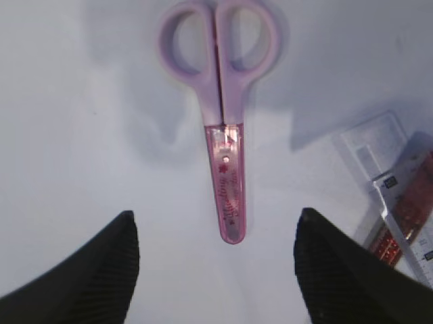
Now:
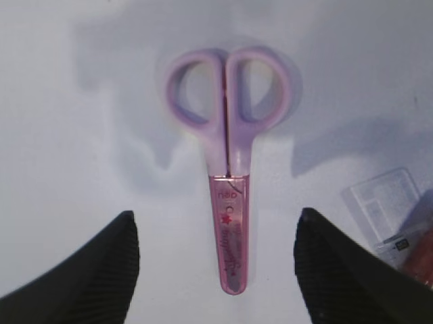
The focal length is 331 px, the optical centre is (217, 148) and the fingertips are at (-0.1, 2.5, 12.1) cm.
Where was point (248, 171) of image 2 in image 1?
[241, 120]
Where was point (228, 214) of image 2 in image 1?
[224, 164]
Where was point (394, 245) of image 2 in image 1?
[382, 183]
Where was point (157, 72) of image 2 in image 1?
[150, 23]
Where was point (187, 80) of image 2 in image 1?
[179, 32]
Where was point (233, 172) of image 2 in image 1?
[227, 121]
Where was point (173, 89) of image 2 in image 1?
[166, 41]
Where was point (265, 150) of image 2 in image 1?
[258, 103]
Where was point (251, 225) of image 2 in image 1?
[247, 174]
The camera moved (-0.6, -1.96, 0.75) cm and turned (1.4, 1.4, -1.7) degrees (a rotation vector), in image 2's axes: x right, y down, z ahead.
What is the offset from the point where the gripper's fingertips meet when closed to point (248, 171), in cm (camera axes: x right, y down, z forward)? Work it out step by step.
In image 1: (241, 120)
Lens distortion: small
Corrected for the turn = (241, 120) rotated by (-1.4, -1.4, 1.7) degrees = (234, 129)
Disparity in y = 129 − 171 = -42 px
Pixels from centre = 129 − 148 = -19 px
Depth = (focal length × move down − pixels from centre × move ahead) ÷ disparity = (331 × (-1.96) − (-19) × 0.75) ÷ (-42) = (-648.76 − (-14.25)) ÷ (-42) = -634.51 ÷ (-42) = 15.1 cm
Right of the camera = (x − centre x) × depth ÷ focal length = (248 − 217) × 15.1 ÷ 331 = 1.4 cm
Down from the camera = (y − centre y) × depth ÷ focal length = (171 − 148) × 15.1 ÷ 331 = 1.0 cm
From the fingertips = (right, down, depth) − fingertips = (1.4, 1.0, 15.1) − (-0.1, 2.5, 12.1) = (1.5, -1.5, 3.0) cm
Would the fingertips close on that exact spot? no
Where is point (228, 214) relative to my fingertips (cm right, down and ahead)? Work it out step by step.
In image 1: (224, 164)
Lens distortion: small
Corrected for the turn = (224, 164) rotated by (-1.4, -1.4, 1.7) degrees = (215, 172)
Disparity in y = 172 − 214 = -42 px
Pixels from centre = 172 − 148 = 24 px
Depth = (focal length × move down − pixels from centre × move ahead) ÷ disparity = (331 × (-1.96) − 24 × 0.75) ÷ (-42) = (-648.76 − 18) ÷ (-42) = -666.76 ÷ (-42) = 15.9 cm
Right of the camera = (x − centre x) × depth ÷ focal length = (228 − 217) × 15.9 ÷ 331 = 0.5 cm
Down from the camera = (y − centre y) × depth ÷ focal length = (214 − 148) × 15.9 ÷ 331 = 3.2 cm
From the fingertips = (right, down, depth) − fingertips = (0.5, 3.2, 15.9) − (-0.1, 2.5, 12.1) = (0.6, 0.7, 3.8) cm
Would the fingertips close on that exact spot? no
